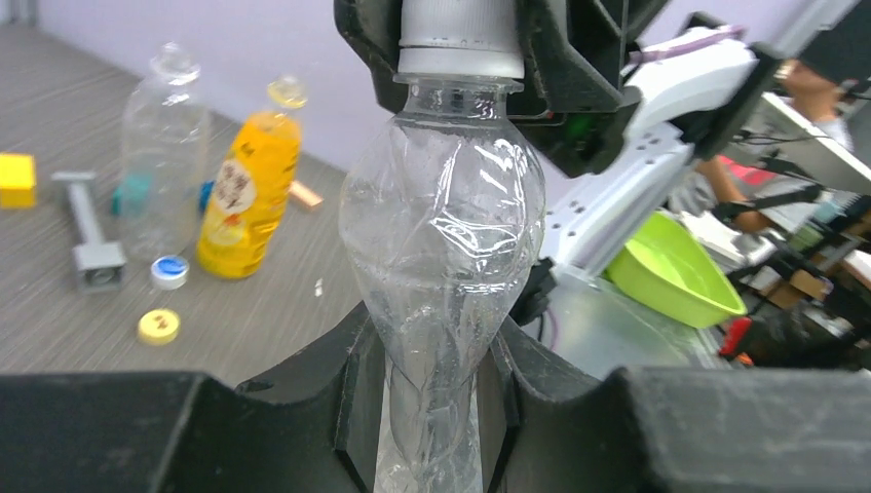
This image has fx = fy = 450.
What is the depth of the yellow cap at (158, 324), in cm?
39.9
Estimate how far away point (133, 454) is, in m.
0.031
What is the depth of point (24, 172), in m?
0.421
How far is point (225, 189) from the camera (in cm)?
40.5
